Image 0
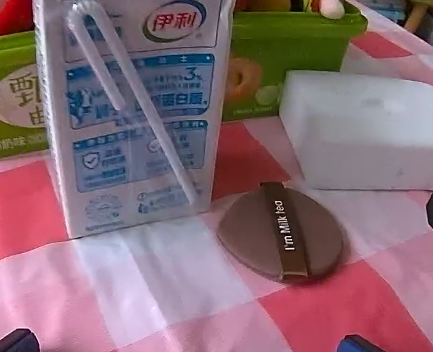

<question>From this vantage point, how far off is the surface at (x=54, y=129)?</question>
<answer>About 15.0 centimetres.</answer>
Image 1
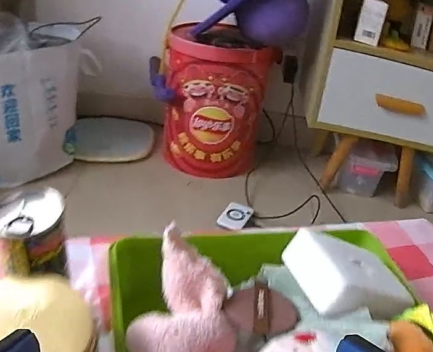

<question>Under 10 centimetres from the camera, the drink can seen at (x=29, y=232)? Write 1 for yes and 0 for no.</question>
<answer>0</answer>
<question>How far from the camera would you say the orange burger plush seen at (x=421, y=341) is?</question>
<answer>Around 27.2 centimetres.</answer>
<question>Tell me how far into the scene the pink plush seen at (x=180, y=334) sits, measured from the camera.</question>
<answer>It's about 27.4 centimetres away.</answer>
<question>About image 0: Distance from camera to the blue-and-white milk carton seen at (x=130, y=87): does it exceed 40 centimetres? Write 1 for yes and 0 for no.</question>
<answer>0</answer>
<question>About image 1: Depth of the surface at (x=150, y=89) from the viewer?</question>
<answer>Close to 134.5 centimetres.</answer>
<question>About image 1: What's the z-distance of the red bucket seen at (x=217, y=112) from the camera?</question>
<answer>Around 110.4 centimetres.</answer>
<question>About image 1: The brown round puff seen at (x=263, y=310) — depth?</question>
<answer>I'd say 30.7 centimetres.</answer>
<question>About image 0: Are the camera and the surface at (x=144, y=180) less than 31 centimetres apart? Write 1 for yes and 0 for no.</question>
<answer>1</answer>
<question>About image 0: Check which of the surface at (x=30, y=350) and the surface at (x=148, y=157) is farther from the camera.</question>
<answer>The surface at (x=148, y=157) lies farther out.</answer>
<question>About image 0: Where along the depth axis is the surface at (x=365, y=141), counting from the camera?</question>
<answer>Maybe 21.0 centimetres.</answer>
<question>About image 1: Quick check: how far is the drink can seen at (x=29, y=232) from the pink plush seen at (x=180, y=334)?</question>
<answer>That's roughly 11.8 centimetres.</answer>
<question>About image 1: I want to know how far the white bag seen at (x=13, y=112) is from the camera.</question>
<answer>Approximately 99.2 centimetres.</answer>
